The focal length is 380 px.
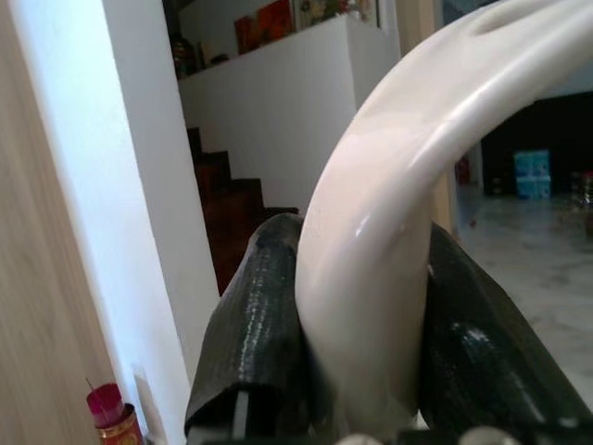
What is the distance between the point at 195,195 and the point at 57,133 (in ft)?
1.49

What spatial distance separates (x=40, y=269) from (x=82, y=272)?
0.360 feet

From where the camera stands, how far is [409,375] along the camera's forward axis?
61 millimetres

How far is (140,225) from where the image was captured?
0.88 metres

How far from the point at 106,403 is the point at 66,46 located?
2.920ft

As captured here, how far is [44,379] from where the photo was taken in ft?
3.29

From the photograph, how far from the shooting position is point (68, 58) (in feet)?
2.88

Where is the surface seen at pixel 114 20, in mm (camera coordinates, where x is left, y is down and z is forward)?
(385, -414, 773)

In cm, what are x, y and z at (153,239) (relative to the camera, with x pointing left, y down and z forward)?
(33.0, 4.7, 84.4)

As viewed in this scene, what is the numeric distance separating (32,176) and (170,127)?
1.501 feet

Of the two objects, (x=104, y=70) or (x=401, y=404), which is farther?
(x=104, y=70)

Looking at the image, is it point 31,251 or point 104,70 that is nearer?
point 104,70

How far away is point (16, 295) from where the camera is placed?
0.96 meters

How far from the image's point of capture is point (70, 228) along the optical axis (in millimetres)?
1066

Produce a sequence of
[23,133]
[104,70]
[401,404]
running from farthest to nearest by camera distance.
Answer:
1. [23,133]
2. [104,70]
3. [401,404]

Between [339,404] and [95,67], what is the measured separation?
3.147 ft

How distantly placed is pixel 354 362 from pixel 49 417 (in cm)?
128.6

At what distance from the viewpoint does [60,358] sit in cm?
103.4

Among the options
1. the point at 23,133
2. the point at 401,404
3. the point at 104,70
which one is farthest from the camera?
the point at 23,133

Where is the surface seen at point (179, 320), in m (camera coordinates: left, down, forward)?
(0.282, 0.240, 0.879)

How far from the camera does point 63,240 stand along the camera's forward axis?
41.32 inches

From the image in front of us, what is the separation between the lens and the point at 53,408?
3.343 ft

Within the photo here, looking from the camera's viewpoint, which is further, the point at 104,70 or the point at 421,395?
the point at 104,70
